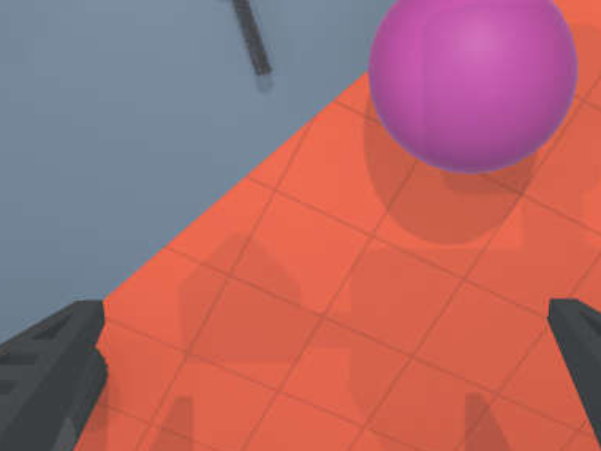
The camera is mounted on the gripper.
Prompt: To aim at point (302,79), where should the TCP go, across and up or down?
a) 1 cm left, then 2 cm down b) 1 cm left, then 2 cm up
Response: b)

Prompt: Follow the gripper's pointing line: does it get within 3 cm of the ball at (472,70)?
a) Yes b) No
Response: b)

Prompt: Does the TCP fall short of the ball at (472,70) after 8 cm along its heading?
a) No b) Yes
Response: a)

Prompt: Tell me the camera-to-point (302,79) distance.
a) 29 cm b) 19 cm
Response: b)

